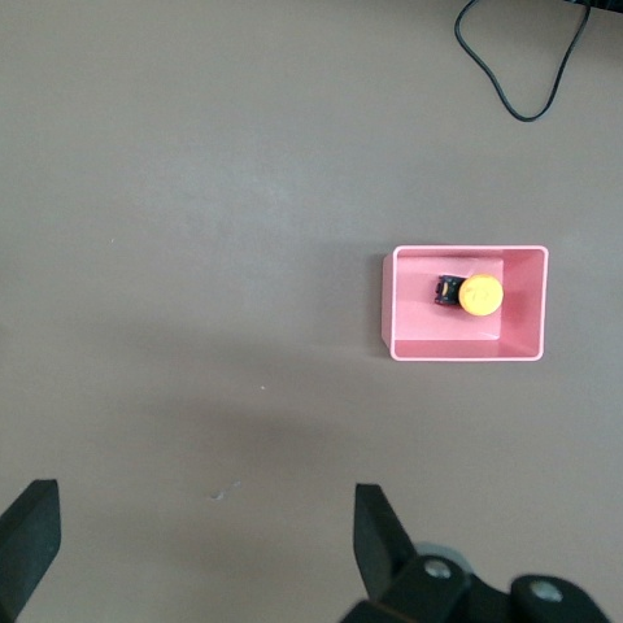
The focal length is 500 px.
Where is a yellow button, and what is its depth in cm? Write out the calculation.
Pixel: (482, 292)
Edge pixels: (458, 295), (502, 295)
Size in pixels = 502 - 458 = 44 px
Actual size ≈ 4.0 cm
Distance = focal length × actual size / size in pixels = 500 × 4.0 / 44 = 45.5 cm
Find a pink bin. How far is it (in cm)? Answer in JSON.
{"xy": [421, 330], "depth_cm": 54.2}
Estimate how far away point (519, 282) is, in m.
0.507
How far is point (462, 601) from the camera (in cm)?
9.7
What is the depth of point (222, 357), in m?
0.553
